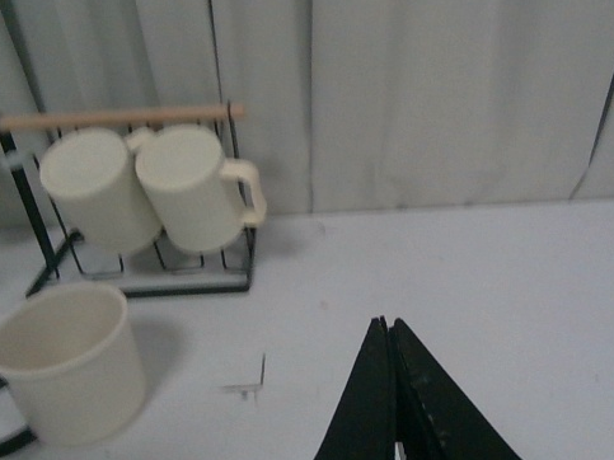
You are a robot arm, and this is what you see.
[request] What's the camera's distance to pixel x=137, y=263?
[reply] It's roughly 55.9cm from the lens.
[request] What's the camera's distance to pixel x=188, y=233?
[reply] It's roughly 46.6cm from the lens.
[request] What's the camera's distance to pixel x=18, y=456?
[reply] It's roughly 37.7cm from the lens.
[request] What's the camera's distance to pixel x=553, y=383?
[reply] It's roughly 40.9cm from the lens.
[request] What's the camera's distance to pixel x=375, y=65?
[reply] It's roughly 51.9cm from the lens.
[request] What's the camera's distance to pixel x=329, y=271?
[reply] It's roughly 54.8cm from the lens.
